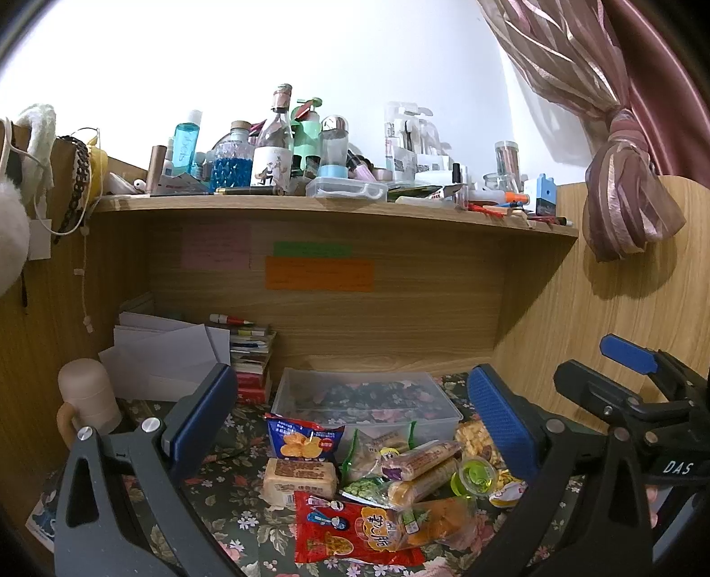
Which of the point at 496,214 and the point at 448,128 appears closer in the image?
the point at 496,214

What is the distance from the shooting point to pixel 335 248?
510 millimetres

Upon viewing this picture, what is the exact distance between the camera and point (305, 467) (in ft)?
0.810

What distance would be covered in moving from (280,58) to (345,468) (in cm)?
73.4

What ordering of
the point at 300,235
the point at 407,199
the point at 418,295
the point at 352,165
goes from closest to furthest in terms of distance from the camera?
1. the point at 407,199
2. the point at 352,165
3. the point at 300,235
4. the point at 418,295

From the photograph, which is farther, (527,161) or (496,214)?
(527,161)

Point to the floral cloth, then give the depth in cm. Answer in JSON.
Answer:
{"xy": [227, 496], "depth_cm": 22.0}

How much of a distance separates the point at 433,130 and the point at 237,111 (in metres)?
0.395

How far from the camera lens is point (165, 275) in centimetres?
45.7

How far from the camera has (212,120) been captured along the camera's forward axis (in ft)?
1.420

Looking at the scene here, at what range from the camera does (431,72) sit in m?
0.480

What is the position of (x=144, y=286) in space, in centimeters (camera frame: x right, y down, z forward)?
(-41.2, -0.3, 42.9)

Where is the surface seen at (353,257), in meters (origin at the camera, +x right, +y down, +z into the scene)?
(-0.003, -0.058, 0.518)

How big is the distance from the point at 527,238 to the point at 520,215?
0.194 metres

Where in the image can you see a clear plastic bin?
[367,397]

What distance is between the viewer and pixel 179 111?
410mm

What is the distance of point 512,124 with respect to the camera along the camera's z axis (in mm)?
530

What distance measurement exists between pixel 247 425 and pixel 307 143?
0.446 m

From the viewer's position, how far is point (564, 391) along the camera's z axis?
103 mm

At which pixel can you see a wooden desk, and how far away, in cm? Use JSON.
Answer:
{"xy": [398, 320], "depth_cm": 55.5}
